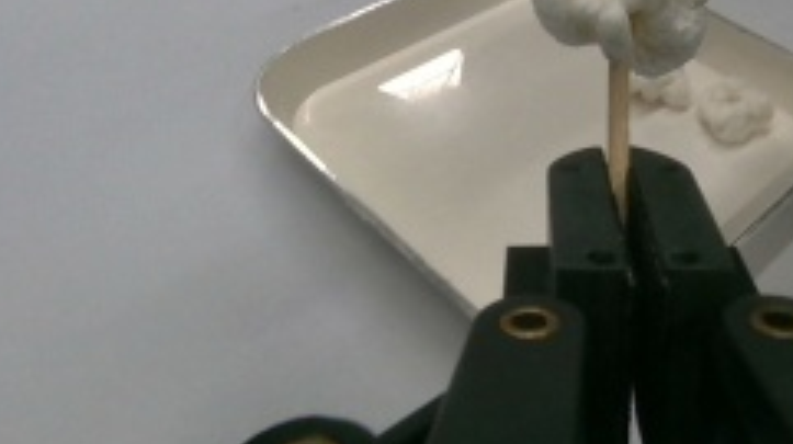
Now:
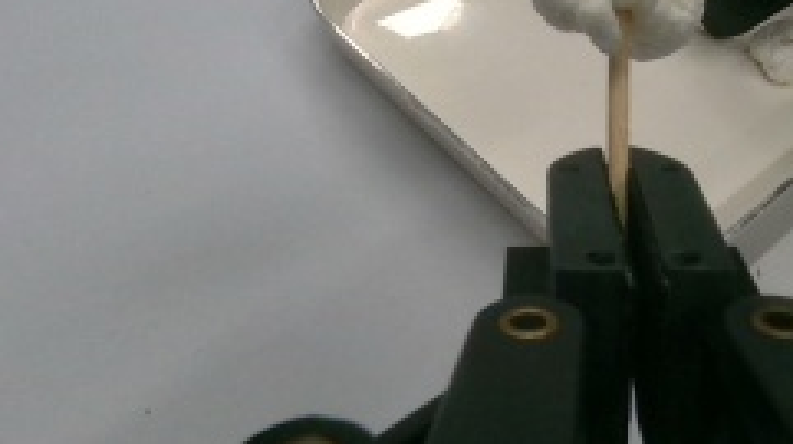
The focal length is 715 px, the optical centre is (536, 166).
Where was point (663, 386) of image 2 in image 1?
on the gripper
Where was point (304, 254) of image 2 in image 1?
[249, 361]
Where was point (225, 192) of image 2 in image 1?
[174, 302]
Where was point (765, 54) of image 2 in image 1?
[711, 115]
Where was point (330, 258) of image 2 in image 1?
[275, 362]
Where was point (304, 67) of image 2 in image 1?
[256, 166]
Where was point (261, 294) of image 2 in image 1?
[205, 405]
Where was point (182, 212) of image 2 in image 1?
[131, 325]
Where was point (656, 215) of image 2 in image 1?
on the gripper
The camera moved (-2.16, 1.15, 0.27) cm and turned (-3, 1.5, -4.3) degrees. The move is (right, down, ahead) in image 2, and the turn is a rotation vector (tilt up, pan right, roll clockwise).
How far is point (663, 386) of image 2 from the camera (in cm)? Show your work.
Match in image 1: it moves with the camera, so can't triangulate
Depth ~ 7.7 cm
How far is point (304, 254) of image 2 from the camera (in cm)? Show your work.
Match in image 1: (249, 361)
Lens distortion: small
Without the rotation = (249, 361) rotated by (3, -1.5, 4.3) degrees = (218, 301)
Disparity in x = 218 - 304 = -86 px
Pixels from centre = 218 - 536 = -318 px
Depth = (focal length * move right - pixels from centre * move ahead) / disparity = (715 * (-2.16) - (-318) * 0.27) / (-86) = (-1544.4 - (-85.86)) / (-86) = -1458.54 / (-86) = 17.0 cm
